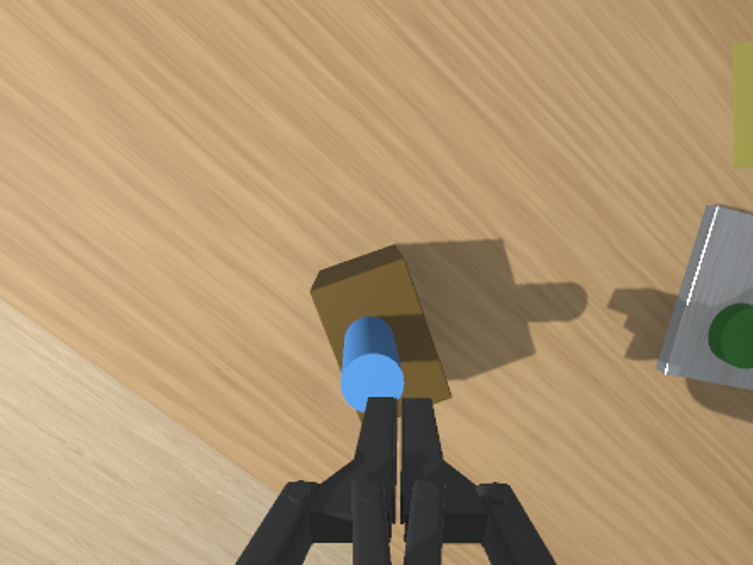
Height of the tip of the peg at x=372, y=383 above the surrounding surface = 45 millimetres
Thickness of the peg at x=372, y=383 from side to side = 21 millimetres
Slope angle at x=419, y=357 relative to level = 0 deg
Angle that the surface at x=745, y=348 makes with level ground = 0 deg
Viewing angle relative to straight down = 12 deg
